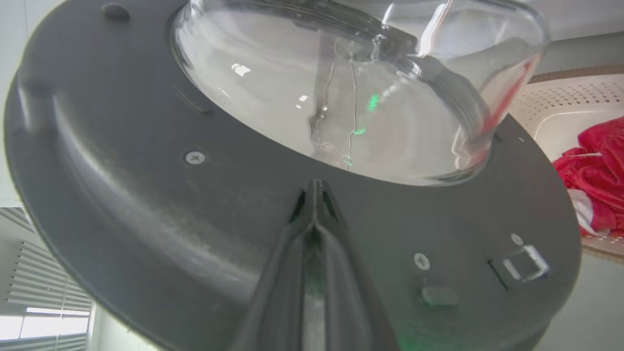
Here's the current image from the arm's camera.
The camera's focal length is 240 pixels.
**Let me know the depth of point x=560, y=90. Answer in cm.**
It's roughly 38.4 cm from the lens.

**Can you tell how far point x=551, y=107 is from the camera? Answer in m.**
I'd estimate 0.437 m.

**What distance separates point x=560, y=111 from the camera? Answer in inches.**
I'd say 16.9 in.

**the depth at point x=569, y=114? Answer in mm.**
Estimated at 419 mm.

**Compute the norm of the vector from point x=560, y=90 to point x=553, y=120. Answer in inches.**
3.2 in or so.

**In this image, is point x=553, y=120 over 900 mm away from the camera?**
Nope.

